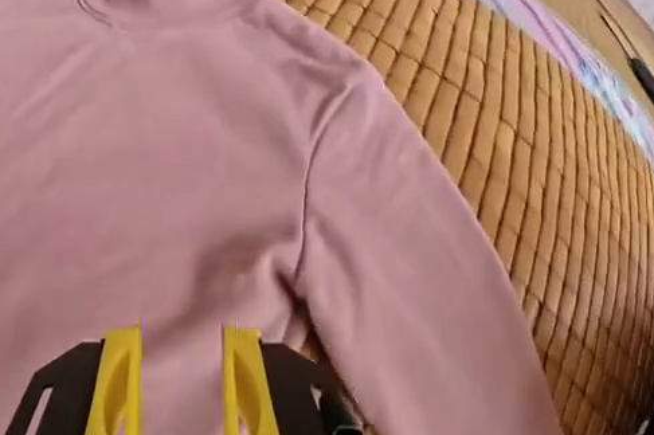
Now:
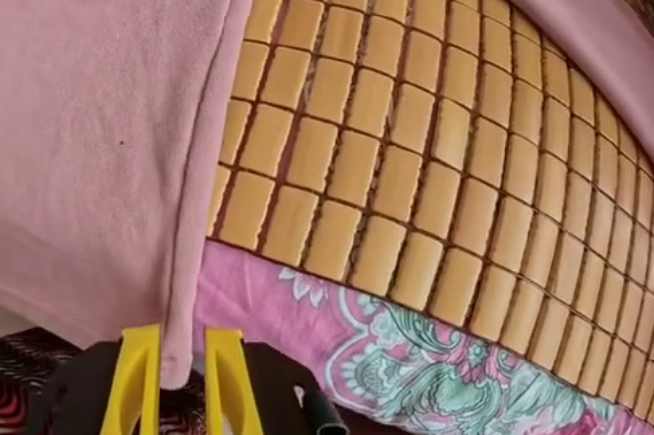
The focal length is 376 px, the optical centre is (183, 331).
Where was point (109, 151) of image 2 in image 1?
out of view
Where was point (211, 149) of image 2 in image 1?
out of view
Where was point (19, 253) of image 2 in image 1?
out of view
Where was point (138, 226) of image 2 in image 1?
out of view
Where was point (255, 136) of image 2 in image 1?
out of view
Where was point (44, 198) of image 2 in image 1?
out of view
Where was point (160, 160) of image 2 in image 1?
out of view
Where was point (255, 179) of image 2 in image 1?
out of view
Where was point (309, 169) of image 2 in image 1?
out of view
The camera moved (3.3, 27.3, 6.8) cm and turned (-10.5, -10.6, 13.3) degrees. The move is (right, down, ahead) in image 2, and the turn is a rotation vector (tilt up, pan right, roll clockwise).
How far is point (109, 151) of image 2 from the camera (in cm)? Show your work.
Match in image 1: out of view, so can't triangulate
Estimated depth ≈ 19.4 cm
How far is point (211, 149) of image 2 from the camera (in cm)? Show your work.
Match in image 1: out of view, so can't triangulate
Estimated depth ≈ 18.2 cm
